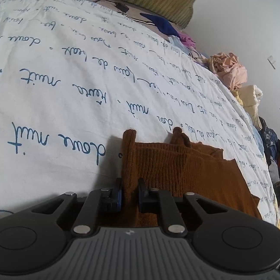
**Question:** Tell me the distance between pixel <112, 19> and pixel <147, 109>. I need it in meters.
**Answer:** 0.269 meters.

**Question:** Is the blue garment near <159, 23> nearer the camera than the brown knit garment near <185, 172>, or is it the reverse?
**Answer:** The brown knit garment.

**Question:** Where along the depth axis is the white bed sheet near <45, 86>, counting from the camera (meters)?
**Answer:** 0.134 meters.

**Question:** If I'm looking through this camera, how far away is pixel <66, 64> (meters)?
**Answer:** 0.163 meters.

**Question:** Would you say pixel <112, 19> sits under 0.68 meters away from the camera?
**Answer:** Yes.

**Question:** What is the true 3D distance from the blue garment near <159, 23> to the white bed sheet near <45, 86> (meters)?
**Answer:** 0.972 meters.

